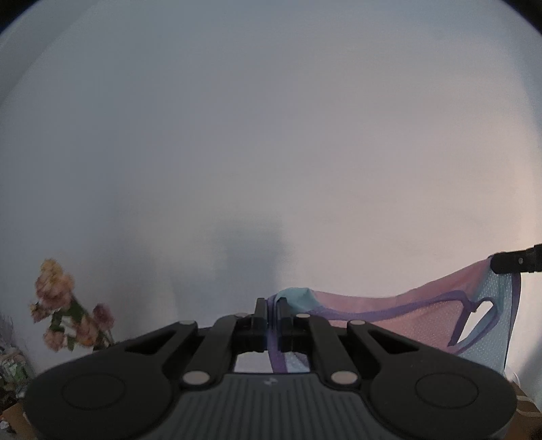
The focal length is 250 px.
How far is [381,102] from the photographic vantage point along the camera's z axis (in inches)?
19.53

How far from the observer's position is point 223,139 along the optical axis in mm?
572

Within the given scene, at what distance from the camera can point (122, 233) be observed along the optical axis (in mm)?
653

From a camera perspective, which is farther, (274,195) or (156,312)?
(156,312)

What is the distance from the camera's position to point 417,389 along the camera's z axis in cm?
5.1

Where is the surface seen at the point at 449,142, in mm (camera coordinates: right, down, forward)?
(443, -253, 477)

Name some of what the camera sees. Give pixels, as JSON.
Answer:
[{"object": "pink-and-blue mesh garment", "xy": [390, 318]}]

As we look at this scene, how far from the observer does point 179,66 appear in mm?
564

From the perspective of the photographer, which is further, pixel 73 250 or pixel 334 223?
pixel 73 250

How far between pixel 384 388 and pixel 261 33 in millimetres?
772

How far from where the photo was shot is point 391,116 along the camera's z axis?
1.633 ft

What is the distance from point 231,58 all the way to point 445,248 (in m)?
0.741

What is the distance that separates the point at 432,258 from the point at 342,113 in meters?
0.407

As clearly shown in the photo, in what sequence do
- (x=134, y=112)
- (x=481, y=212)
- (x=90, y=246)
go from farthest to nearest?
(x=90, y=246)
(x=134, y=112)
(x=481, y=212)

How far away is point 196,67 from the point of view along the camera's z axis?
0.557 m

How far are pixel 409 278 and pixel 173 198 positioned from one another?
2.038ft

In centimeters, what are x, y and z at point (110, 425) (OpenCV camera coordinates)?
(-3.4, 3.9, 3.5)

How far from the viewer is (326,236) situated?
564 mm
